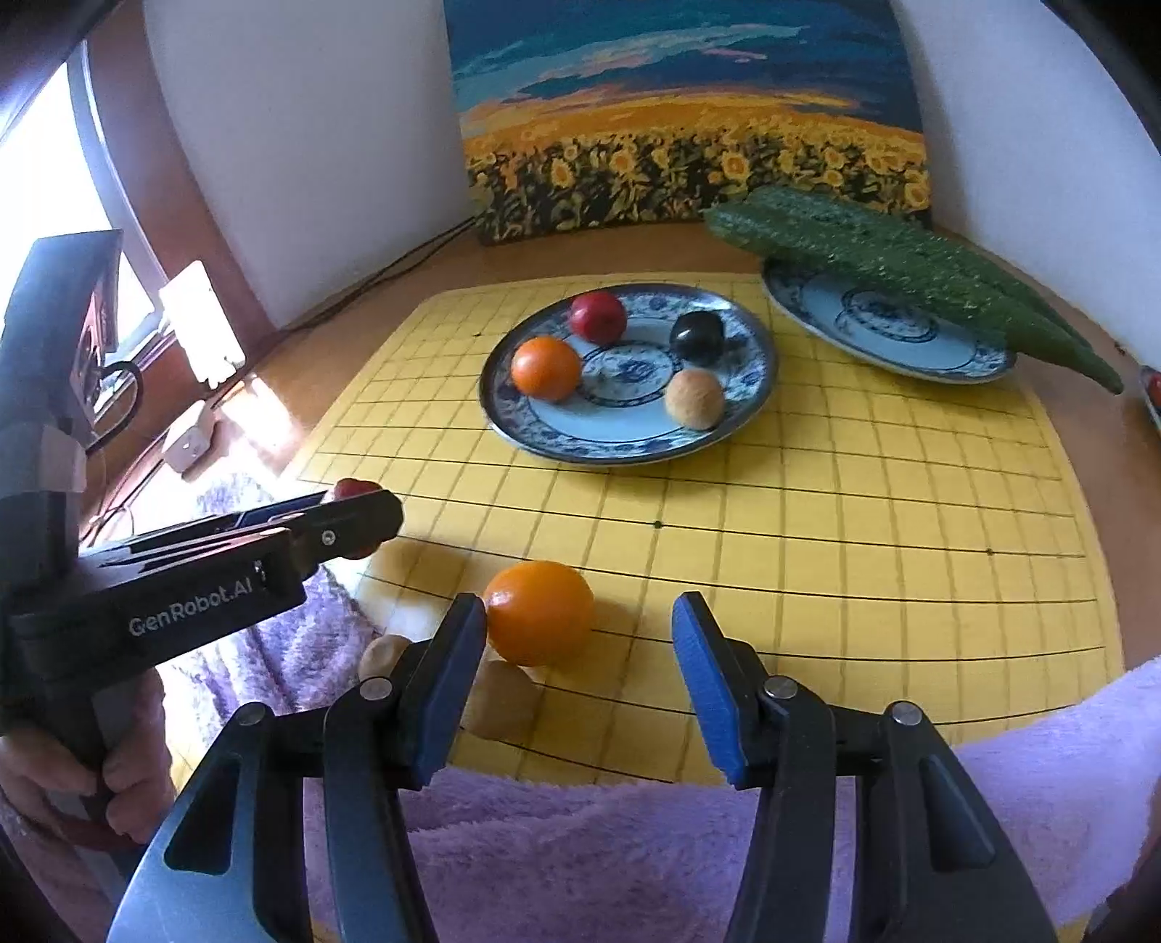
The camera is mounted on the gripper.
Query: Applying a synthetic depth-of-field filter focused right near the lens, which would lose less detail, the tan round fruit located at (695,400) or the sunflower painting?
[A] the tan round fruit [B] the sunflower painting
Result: A
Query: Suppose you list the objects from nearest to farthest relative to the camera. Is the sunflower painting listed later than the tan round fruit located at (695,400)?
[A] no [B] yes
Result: B
